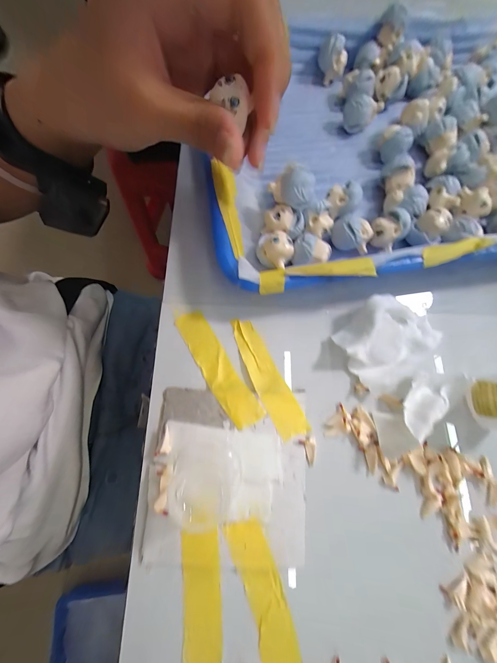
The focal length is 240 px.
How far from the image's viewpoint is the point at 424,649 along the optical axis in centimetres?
12.9

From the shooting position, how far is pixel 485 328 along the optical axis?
0.592ft

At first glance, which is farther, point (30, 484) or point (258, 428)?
point (30, 484)

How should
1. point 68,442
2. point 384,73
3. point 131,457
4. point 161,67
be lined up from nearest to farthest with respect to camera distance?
point 161,67 < point 384,73 < point 68,442 < point 131,457

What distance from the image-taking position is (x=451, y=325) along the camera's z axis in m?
0.179

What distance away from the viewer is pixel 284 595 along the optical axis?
13.0 centimetres

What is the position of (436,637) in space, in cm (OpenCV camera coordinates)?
(10.2, 16.6, 13.0)

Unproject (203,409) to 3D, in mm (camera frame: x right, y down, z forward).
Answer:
(-28, 49, 150)

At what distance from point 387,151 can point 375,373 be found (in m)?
0.179

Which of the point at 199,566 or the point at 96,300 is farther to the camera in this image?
the point at 96,300

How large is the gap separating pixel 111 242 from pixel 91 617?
1077 millimetres

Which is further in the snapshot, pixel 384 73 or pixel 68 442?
pixel 68 442

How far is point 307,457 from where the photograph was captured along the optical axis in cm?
14.8

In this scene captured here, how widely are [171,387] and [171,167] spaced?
21.07 inches

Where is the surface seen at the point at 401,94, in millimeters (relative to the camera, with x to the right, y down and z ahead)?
(136, -210, 212)

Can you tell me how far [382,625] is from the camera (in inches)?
5.18

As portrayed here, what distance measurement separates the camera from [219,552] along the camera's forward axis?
0.131m

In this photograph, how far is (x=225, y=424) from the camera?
0.148 meters

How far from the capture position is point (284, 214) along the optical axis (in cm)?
16.1

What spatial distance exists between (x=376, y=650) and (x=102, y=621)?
0.943 m

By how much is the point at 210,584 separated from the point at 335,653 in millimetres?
73

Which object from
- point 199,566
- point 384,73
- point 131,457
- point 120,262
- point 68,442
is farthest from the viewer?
point 120,262

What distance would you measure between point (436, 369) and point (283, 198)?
15.5 cm
